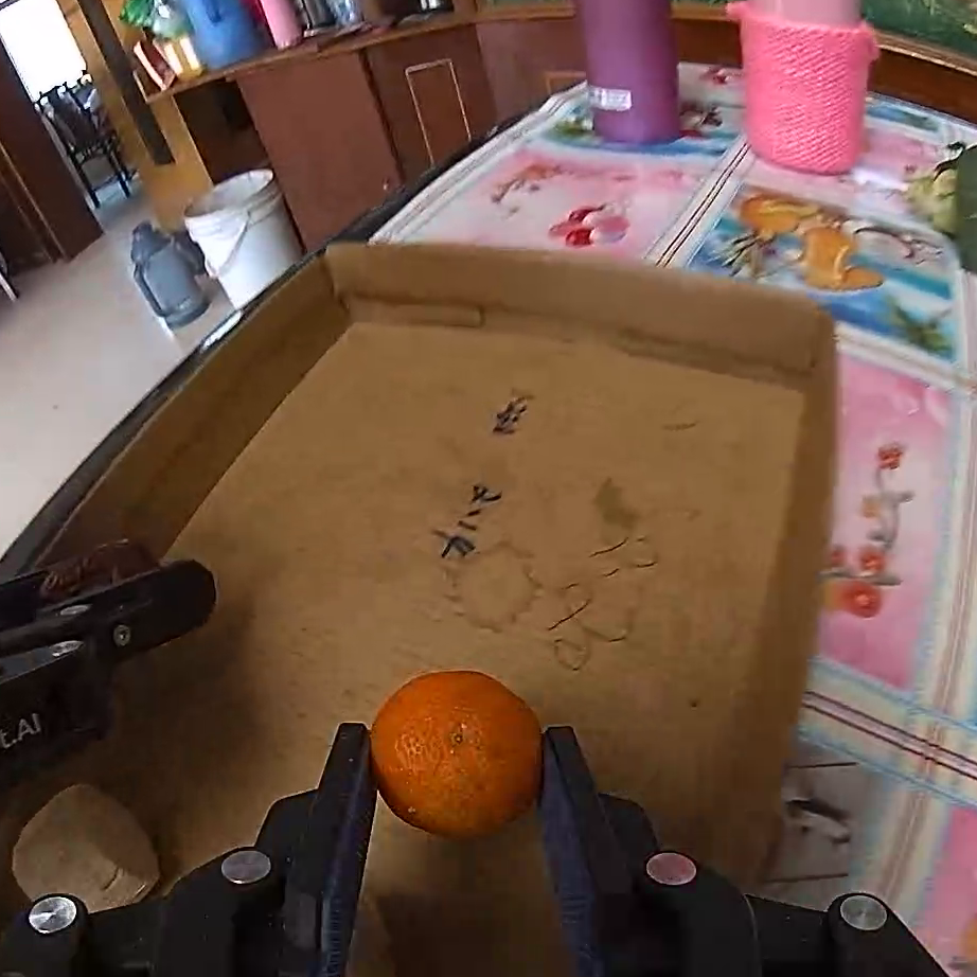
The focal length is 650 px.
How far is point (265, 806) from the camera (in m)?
0.16
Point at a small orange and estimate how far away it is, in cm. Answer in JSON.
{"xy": [456, 752], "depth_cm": 11.1}
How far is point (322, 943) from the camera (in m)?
0.07
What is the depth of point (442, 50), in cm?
103.7
